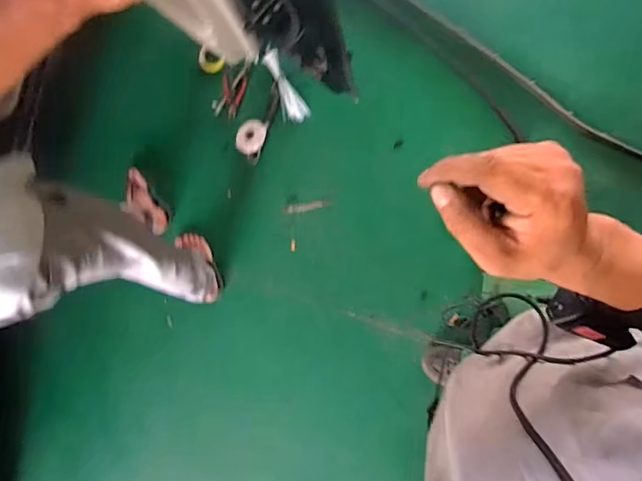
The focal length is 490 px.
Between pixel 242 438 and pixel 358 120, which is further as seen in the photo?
pixel 242 438

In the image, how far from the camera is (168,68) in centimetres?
161.0

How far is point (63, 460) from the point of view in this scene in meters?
1.693

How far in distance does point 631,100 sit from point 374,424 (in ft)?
4.000

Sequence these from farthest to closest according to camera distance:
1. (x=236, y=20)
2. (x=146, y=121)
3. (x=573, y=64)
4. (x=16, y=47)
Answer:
(x=146, y=121)
(x=573, y=64)
(x=236, y=20)
(x=16, y=47)

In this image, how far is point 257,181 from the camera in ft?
5.206

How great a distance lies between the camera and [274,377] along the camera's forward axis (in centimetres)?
165.8

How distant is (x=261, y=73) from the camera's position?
156.1 cm

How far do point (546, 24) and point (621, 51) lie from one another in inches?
8.55

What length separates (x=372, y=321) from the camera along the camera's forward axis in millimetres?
1540

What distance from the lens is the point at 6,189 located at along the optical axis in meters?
0.860

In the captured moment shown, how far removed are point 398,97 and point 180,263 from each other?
801 mm

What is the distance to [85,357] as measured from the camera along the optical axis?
1.684 m

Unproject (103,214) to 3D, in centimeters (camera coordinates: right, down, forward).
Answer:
(-48.0, -5.7, 107.4)

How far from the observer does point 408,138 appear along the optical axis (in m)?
1.483

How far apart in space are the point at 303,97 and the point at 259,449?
1.193m

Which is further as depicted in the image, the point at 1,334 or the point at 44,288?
the point at 1,334

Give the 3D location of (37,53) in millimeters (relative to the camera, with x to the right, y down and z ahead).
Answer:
(-294, -193, 501)

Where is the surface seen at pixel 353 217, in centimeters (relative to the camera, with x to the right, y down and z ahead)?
(10.0, -7.1, 152.9)

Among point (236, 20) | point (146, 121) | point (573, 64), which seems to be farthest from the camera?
point (146, 121)

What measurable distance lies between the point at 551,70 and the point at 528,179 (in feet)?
4.575

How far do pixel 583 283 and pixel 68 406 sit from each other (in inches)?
70.68

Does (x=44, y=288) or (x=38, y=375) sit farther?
(x=38, y=375)
